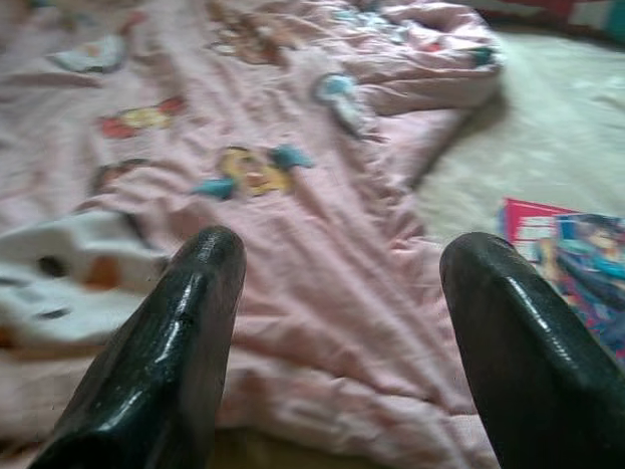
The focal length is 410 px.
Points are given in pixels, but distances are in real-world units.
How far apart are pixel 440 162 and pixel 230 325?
1.362 feet

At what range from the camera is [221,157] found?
35.8 cm

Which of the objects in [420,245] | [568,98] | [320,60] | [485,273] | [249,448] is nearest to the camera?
[485,273]

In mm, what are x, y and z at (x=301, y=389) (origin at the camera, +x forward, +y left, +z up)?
(222, 6, -86)

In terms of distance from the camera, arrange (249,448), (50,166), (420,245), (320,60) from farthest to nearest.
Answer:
(320,60) > (50,166) > (420,245) > (249,448)

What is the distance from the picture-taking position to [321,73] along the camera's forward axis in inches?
17.99

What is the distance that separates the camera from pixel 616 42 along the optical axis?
817 mm

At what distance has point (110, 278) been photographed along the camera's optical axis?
0.249 metres

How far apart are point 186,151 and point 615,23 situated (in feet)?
2.946

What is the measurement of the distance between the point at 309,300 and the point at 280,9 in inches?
29.75

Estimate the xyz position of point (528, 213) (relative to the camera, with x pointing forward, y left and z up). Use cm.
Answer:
(39.1, -21.1, 2.0)

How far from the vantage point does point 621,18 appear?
0.779 meters

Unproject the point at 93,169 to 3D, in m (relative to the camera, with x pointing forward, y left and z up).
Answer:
(0.389, 0.213, 0.063)

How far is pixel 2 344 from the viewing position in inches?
8.25

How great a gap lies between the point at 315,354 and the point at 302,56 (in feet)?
1.276

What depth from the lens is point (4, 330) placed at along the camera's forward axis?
0.689 feet

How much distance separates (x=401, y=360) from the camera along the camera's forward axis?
24.5cm

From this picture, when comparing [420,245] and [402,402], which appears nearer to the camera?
[402,402]

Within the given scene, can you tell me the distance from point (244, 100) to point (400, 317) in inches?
11.92

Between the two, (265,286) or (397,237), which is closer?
(265,286)

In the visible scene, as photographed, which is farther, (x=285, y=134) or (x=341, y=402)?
(x=285, y=134)

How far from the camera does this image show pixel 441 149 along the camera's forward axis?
482 mm

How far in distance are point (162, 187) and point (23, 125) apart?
8.89 inches
